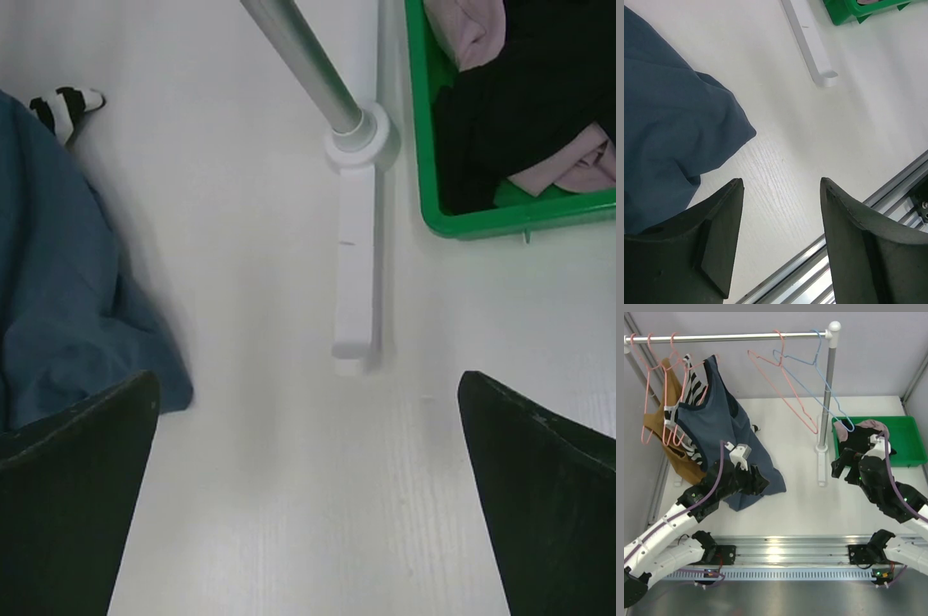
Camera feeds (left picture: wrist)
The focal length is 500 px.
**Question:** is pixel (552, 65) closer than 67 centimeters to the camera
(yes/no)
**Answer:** Yes.

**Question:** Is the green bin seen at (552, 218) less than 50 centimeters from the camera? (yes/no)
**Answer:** Yes.

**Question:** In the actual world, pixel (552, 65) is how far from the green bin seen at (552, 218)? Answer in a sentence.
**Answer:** It comes to 10.3 centimeters.

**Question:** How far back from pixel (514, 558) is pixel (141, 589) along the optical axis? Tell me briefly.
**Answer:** Just about 29.8 centimeters.

